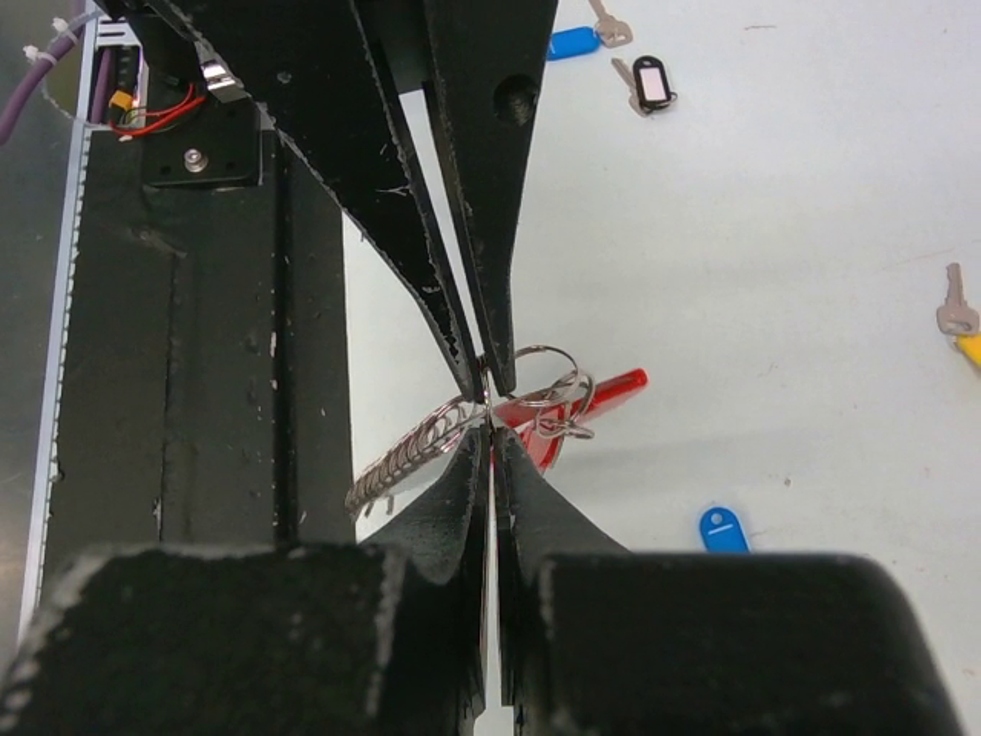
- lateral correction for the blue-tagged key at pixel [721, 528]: right
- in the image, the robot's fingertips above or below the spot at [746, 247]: below
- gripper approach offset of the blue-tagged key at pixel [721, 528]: 5.9 cm
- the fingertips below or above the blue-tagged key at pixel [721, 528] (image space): above
